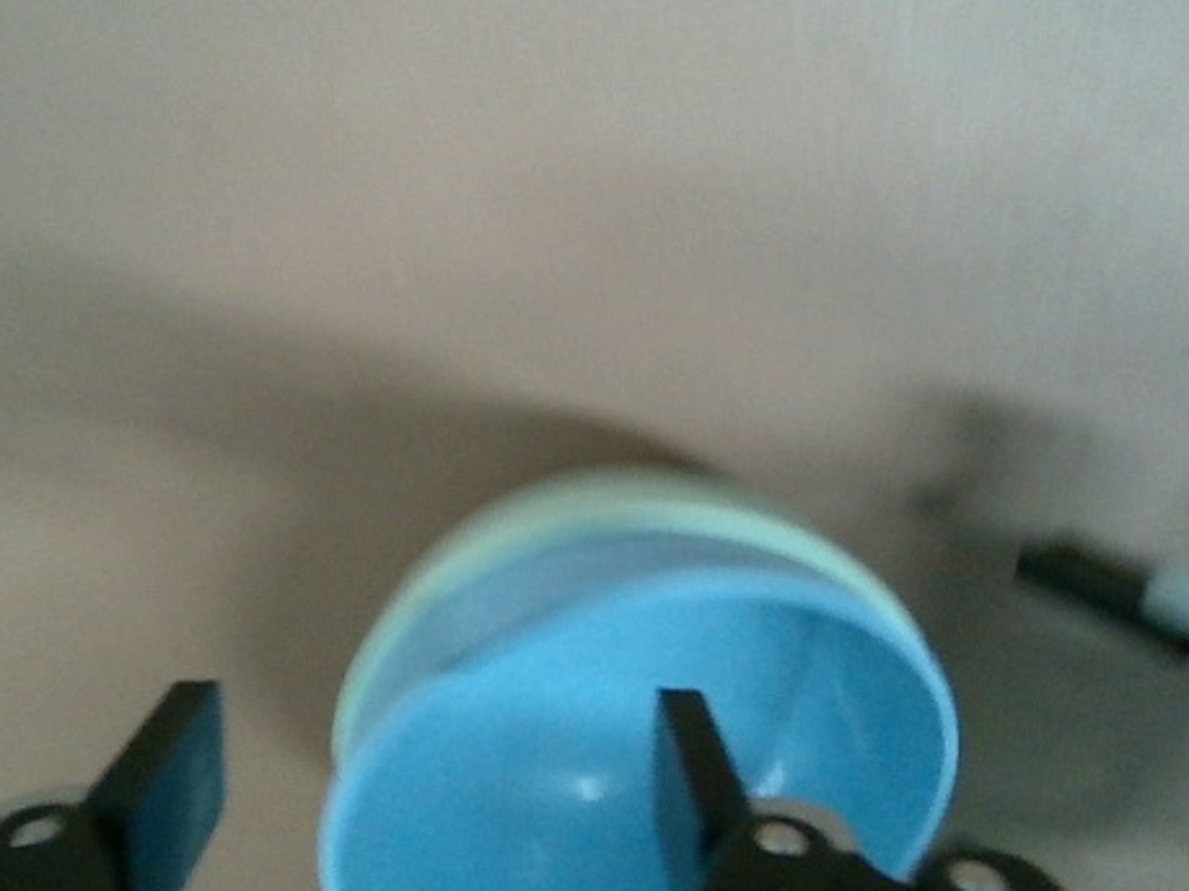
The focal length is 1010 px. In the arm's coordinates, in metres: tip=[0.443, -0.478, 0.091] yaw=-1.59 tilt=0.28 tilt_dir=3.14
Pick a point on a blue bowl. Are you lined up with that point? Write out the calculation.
Blue bowl: at (532, 853)
Spot straight below the gripper: (447, 625)
Gap right in the picture ≈ 0.018 m
Gap up in the picture ≈ -0.085 m
Picture right, in the arm's axes = (cos(yaw), sin(yaw)) = (cos(-1.59), sin(-1.59)) = (-0.019, -1.000)
Picture up, in the arm's axes = (-sin(yaw), cos(yaw)) = (1.000, -0.019)
Move = gap right · picture right + gap up · picture up = 0.018 · (-0.019, -1.000) + (-0.085) · (1.000, -0.019) = (-0.085, -0.016) m
Goal = tip + move = (0.443, -0.478) + (-0.085, -0.016) = (0.358, -0.494) m
Distance to move = √((-0.085)² + (-0.016)²) = 0.086 m
Lined up (within 0.02 m)? 0.086 ≥ 0.02, so no
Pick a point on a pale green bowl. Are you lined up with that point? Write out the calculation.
Pale green bowl: at (558, 508)
Spot straight below the gripper: (447, 625)
Gap right in the picture ≈ 0.024 m
Gap up in the picture ≈ 0.009 m
Picture right, in the arm's axes = (cos(yaw), sin(yaw)) = (cos(-1.59), sin(-1.59)) = (-0.019, -1.000)
Picture up, in the arm's axes = (-sin(yaw), cos(yaw)) = (1.000, -0.019)
Move = gap right · picture right + gap up · picture up = 0.024 · (-0.019, -1.000) + 0.009 · (1.000, -0.019) = (0.009, -0.024) m
Goal = tip + move = (0.443, -0.478) + (0.009, -0.024) = (0.452, -0.502) m
Distance to move = √(0.009² + (-0.024)²) = 0.026 m
Lined up (within 0.02 m)? 0.026 ≥ 0.02, so no
